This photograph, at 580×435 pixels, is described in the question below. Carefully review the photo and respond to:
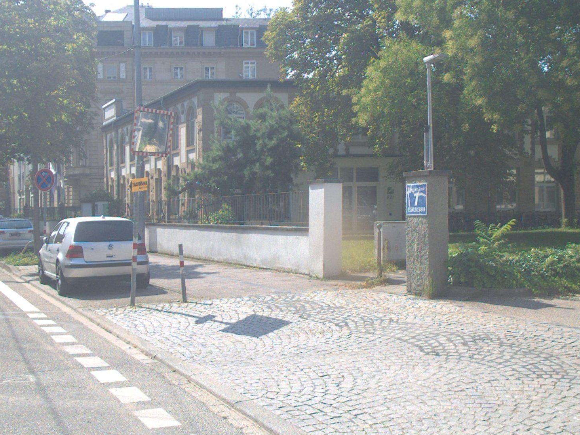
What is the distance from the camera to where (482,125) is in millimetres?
18184

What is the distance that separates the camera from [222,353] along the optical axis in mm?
7177

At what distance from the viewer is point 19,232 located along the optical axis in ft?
77.9

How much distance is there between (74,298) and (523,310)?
301 inches

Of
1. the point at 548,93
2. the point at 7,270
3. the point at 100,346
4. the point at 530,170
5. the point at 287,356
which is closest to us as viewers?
the point at 287,356

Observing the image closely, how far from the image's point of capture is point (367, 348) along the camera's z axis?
23.7ft

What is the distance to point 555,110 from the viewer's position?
15.1 meters

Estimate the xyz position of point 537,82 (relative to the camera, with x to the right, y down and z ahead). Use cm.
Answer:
(561, -291, 1461)

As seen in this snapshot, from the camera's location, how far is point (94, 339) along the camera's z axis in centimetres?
790

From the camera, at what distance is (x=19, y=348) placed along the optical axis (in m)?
7.23

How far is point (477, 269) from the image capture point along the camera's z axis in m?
10.2

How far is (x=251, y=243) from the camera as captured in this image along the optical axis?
15.9 meters

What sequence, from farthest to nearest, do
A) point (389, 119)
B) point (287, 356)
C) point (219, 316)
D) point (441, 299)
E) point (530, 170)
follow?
point (530, 170)
point (389, 119)
point (441, 299)
point (219, 316)
point (287, 356)

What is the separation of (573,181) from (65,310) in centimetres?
3085

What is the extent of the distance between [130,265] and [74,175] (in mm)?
50951

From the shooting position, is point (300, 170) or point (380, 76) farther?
point (300, 170)

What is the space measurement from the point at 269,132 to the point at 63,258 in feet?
52.4

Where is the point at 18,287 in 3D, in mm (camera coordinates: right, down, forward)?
(-5926, 1460, 13839)

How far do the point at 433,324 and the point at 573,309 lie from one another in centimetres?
222

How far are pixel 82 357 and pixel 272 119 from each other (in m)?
21.6

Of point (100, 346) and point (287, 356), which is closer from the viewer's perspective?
point (287, 356)

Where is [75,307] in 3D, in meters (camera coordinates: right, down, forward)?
(-3.62, 1.45, 10.69)
